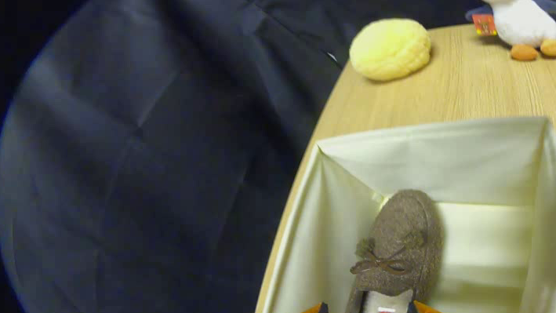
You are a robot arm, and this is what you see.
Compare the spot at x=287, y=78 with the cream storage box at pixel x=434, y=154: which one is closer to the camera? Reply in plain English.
Between the spot at x=287, y=78 and the cream storage box at pixel x=434, y=154, the one closer to the camera is the cream storage box at pixel x=434, y=154.
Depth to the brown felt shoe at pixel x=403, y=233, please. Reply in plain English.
The brown felt shoe at pixel x=403, y=233 is at a depth of 21.0 cm.
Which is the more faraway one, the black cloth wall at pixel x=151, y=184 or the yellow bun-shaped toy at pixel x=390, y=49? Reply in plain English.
In terms of distance to the camera, between the black cloth wall at pixel x=151, y=184 and the yellow bun-shaped toy at pixel x=390, y=49 the larger belongs to the black cloth wall.
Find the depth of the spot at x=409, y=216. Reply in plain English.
The camera is separated from the spot at x=409, y=216 by 21.4 cm.
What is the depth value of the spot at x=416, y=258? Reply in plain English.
The depth of the spot at x=416, y=258 is 18.6 cm.
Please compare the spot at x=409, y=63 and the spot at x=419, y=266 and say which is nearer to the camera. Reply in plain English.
Between the spot at x=409, y=63 and the spot at x=419, y=266, the lens is nearest to the spot at x=419, y=266.
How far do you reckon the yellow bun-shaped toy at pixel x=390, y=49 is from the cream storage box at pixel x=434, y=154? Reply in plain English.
The vector from the yellow bun-shaped toy at pixel x=390, y=49 to the cream storage box at pixel x=434, y=154 has a length of 32.2 cm.
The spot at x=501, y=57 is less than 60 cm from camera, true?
yes
